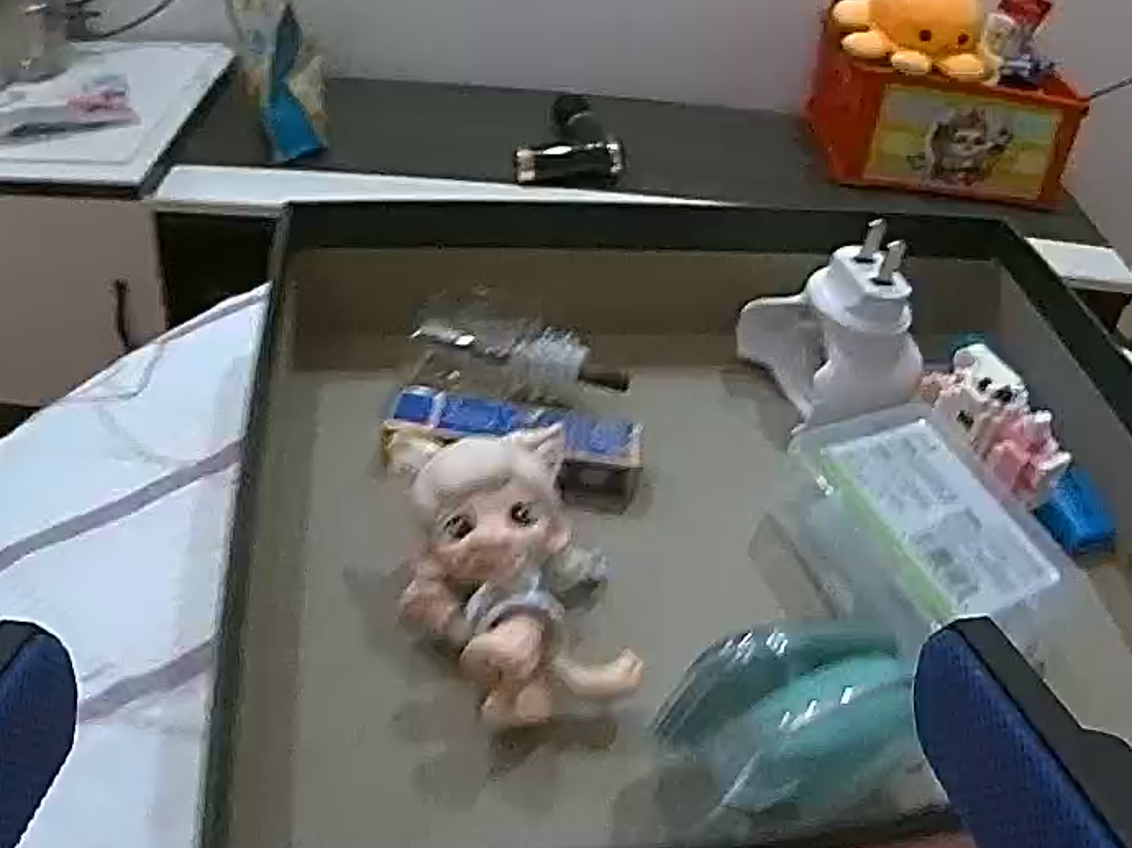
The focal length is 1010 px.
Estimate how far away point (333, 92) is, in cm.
129.4
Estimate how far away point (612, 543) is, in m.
0.292
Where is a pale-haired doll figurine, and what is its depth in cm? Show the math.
Pixel: (497, 561)
Edge pixels: (453, 441), (549, 717)
Size in pixels = sqrt((549 - 453)^2 + (717 - 441)^2) = 292 px
True size: about 7.3 cm
Distance = focal length * true size / size in pixels = 1010 * 7.3 / 292 = 25.2 cm
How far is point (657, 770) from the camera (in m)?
0.231
